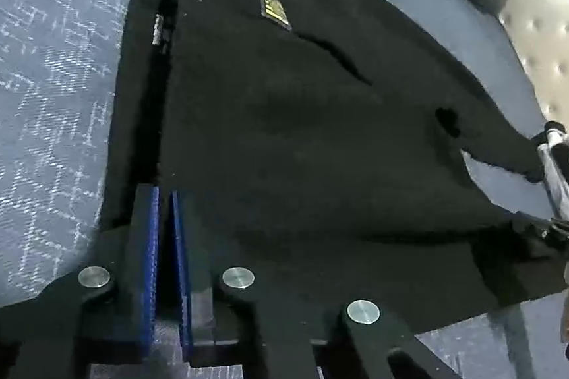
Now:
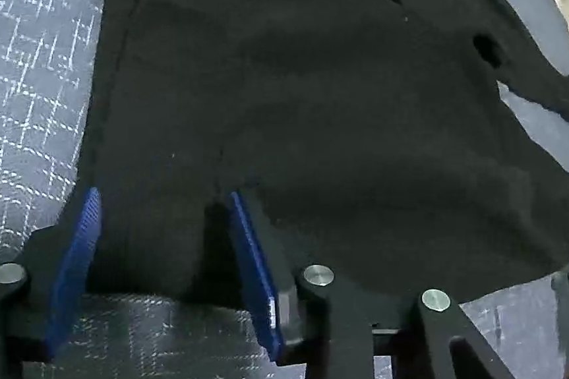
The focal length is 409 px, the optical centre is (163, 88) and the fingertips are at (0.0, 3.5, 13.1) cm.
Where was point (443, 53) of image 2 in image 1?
[409, 130]
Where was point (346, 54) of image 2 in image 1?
[322, 132]
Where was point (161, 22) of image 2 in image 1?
[167, 107]
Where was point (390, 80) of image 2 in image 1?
[362, 150]
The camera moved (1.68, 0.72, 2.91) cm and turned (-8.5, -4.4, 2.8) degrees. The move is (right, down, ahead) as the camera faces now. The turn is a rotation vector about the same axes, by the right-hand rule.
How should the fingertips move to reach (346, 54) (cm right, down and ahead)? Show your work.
Same point in image 1: (322, 132)
Lens distortion: too large to triangulate
Estimated depth: about 20.8 cm
Right of the camera: about 10.1 cm
Down from the camera: about -1.8 cm
Offset = (right, down, depth) - fingertips = (10.1, -1.8, 20.8) - (0.0, 3.5, 13.1) = (10.1, -5.3, 7.7) cm
Between the fingers? no
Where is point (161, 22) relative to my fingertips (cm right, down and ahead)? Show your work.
Same point in image 1: (167, 107)
Lens distortion: small
Corrected for the turn = (167, 107) rotated by (8.5, 4.4, -2.8) degrees = (198, 45)
Parallax in x = 198 - 161 = 37 px
Pixels from centre = 198 - 163 = 35 px
Depth = (focal length * move right - pixels from centre * move ahead) / parallax = (409 * 1.68 - 35 * 2.91) / 37 = (687.12 - 101.85) / 37 = 585.27 / 37 = 15.8 cm
Right of the camera = (x - centre x) * depth / focal length = (161 - 163) * 15.8 / 409 = -0.1 cm
Down from the camera = (y - centre y) * depth / focal length = (22 - 88) * 15.8 / 409 = -2.5 cm
Offset = (right, down, depth) - fingertips = (-0.1, -2.5, 15.8) - (0.0, 3.5, 13.1) = (-0.1, -6.0, 2.7) cm
Between the fingers? no
